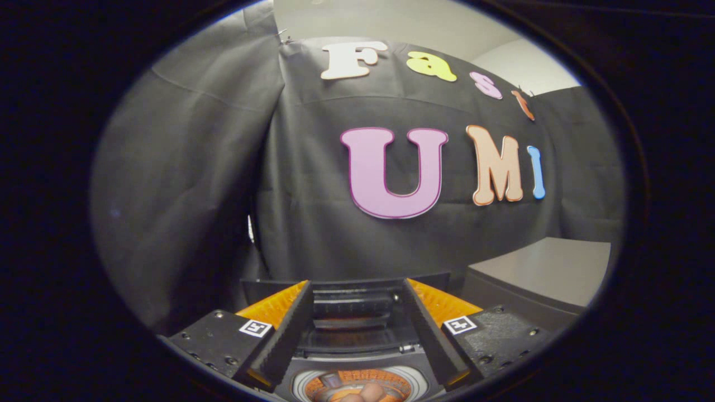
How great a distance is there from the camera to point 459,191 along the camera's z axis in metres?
0.532

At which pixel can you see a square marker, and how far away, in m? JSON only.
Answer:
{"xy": [255, 328], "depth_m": 0.055}

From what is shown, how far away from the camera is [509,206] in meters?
0.556

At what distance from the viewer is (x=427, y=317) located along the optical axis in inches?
3.07

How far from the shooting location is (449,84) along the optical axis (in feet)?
1.694

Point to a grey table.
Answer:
(548, 268)

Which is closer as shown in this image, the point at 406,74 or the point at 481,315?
the point at 481,315

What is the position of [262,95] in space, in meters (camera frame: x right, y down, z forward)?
(-0.270, -0.352, 0.347)

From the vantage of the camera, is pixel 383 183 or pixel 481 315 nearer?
pixel 481 315

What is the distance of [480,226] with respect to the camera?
545 mm

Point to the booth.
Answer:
[184, 184]

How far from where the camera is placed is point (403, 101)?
0.501 meters

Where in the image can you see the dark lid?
(352,307)

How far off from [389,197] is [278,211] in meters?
0.318

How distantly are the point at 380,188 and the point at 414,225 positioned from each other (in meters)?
0.161

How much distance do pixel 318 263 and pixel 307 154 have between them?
14.55 inches

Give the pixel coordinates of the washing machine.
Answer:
(352, 329)

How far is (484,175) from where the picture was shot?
534 mm

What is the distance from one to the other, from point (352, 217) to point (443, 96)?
60.9 centimetres

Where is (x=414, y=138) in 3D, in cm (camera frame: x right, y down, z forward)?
(16.0, -24.7, 50.9)

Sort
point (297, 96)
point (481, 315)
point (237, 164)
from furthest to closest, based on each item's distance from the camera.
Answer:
point (297, 96), point (237, 164), point (481, 315)

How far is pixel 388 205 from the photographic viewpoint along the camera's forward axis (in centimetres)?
52.0
